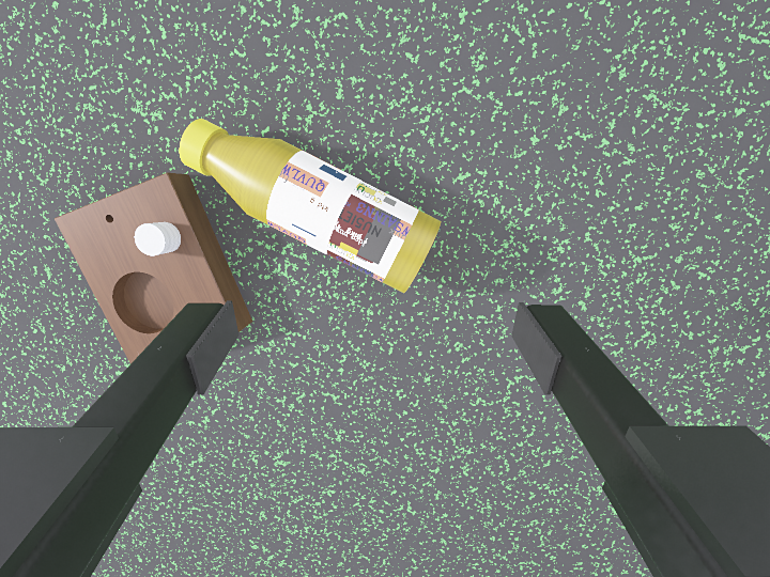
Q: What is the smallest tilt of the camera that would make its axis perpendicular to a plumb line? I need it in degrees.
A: 75
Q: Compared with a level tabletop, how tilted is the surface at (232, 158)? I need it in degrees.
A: 25
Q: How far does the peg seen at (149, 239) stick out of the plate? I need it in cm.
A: 1.6
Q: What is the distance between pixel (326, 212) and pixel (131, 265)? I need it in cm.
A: 15.1
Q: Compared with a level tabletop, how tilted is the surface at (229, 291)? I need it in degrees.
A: 90
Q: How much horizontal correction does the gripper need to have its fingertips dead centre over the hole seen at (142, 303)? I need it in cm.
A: 18.1
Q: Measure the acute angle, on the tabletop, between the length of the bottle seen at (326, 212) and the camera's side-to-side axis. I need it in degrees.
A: 26
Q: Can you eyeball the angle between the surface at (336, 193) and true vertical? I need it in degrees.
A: 58
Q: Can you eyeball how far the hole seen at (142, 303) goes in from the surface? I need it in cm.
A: 1.0
